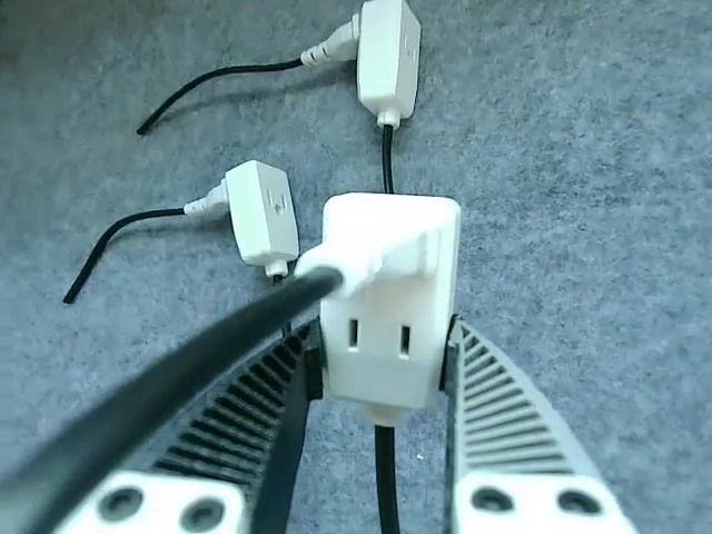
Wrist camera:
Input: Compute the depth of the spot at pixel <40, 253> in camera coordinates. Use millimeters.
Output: Maybe 346 millimeters.
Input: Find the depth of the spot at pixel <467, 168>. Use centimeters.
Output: I'd say 23.2 centimeters.
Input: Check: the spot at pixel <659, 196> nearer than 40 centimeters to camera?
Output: yes
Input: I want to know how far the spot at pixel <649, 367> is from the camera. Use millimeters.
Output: The depth is 191 millimeters.
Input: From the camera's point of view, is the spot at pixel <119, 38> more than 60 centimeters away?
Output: no
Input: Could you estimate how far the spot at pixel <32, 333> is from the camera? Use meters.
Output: Approximately 0.335 meters.
